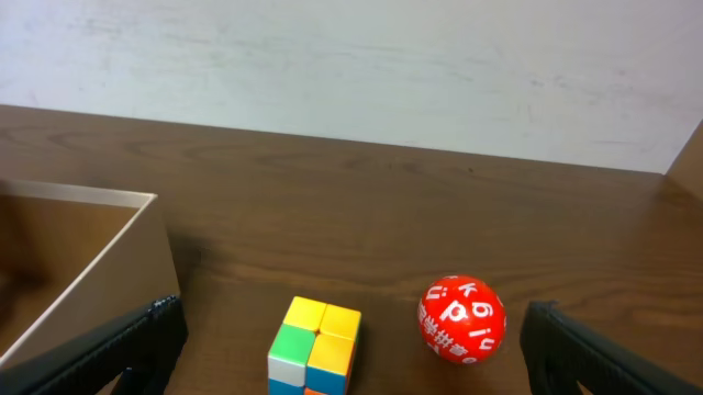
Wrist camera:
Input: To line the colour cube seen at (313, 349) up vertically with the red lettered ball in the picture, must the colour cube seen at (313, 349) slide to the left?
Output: no
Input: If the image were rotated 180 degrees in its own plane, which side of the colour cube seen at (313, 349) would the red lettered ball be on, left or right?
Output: left
